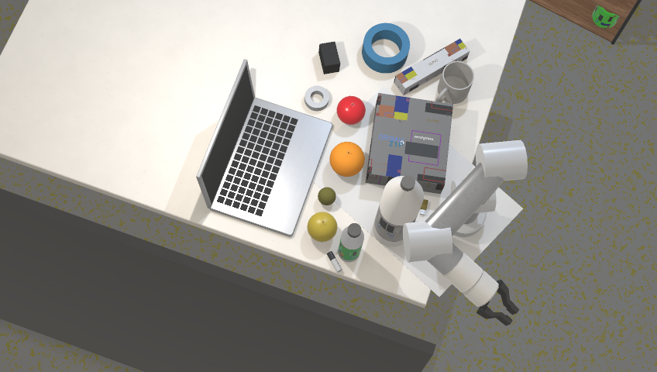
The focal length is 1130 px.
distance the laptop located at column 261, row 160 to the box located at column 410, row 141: 0.35 metres
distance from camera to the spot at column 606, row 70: 3.71 metres
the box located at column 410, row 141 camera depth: 2.67 metres
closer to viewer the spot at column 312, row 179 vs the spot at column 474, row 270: the spot at column 474, row 270
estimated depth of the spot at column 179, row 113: 2.72 metres
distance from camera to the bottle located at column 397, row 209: 2.41 metres
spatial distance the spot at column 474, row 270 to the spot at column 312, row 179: 0.57 metres
